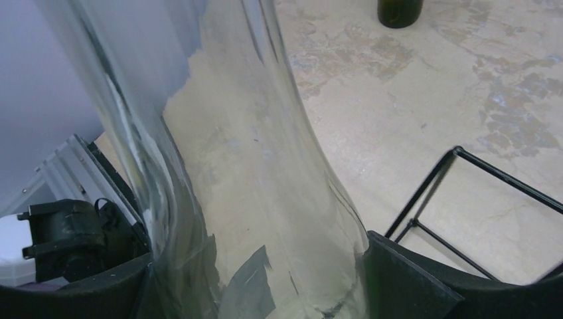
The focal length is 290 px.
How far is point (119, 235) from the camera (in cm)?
43.2
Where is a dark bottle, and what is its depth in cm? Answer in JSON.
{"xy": [396, 13], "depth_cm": 47.3}
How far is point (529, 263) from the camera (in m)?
0.321
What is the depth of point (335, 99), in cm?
47.0
